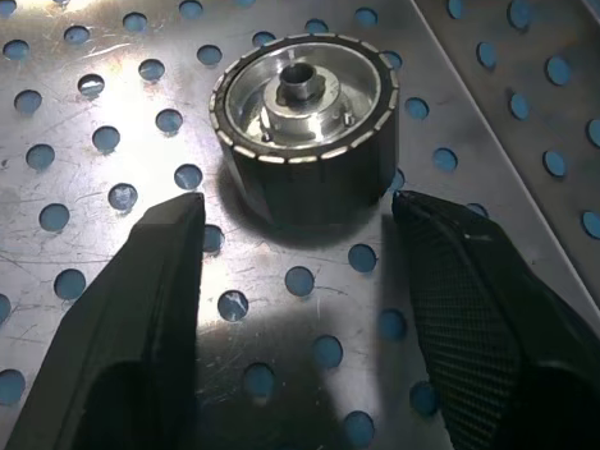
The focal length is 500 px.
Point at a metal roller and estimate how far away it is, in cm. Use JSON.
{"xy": [303, 110], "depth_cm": 10.0}
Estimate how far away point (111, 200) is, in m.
0.112
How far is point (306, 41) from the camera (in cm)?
11.1
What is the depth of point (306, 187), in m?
0.095
